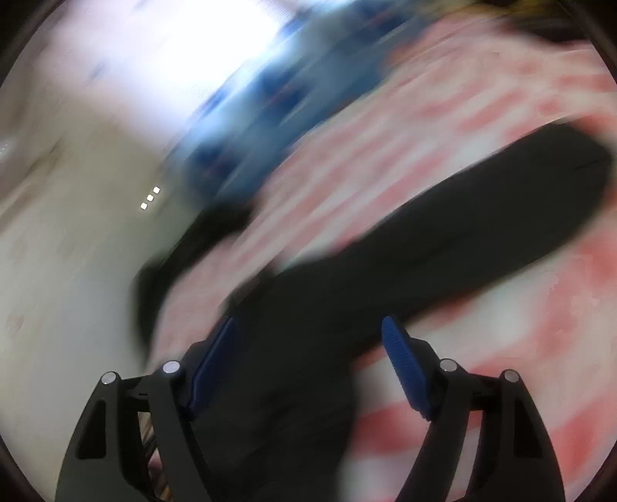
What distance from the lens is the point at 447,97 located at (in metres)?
0.39

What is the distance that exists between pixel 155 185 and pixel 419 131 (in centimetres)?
126.9

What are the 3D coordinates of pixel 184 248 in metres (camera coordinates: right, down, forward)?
(-0.579, -0.045, 0.984)

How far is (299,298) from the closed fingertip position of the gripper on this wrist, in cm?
33.7

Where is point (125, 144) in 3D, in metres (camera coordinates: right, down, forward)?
(-0.888, -0.547, 0.781)

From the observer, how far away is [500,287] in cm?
18.7

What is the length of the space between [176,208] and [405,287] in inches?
50.31

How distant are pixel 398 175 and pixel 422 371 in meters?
0.44

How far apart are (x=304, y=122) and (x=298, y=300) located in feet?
2.73

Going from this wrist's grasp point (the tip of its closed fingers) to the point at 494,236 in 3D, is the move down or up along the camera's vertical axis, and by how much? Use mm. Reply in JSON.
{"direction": "up", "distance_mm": 63}

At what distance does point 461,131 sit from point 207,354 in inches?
19.96

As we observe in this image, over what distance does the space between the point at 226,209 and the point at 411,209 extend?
841 millimetres

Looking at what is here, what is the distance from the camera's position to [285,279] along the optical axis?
1.794ft

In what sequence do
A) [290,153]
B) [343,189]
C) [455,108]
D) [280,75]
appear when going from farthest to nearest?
[290,153] > [280,75] > [343,189] > [455,108]

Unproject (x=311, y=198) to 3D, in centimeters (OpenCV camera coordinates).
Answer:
(0.6, -17.5, 68.3)

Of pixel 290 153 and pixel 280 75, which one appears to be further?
pixel 290 153

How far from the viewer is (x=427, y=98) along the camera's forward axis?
1.452ft

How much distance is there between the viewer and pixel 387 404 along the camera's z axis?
0.708 feet

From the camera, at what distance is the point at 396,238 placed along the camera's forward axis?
1.156ft

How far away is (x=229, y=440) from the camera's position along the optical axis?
29.1 centimetres

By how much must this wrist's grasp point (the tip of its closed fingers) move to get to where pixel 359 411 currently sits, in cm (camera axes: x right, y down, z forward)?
(5.7, 14.2, 9.9)

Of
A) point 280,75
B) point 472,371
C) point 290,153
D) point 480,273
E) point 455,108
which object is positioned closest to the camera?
point 472,371

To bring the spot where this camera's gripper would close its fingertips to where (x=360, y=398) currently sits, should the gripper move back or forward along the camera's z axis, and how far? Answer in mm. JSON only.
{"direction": "forward", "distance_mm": 110}

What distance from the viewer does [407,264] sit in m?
0.31

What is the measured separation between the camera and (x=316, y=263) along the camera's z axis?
48.7cm

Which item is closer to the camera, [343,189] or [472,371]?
[472,371]

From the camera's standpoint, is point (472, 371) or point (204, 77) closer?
point (472, 371)
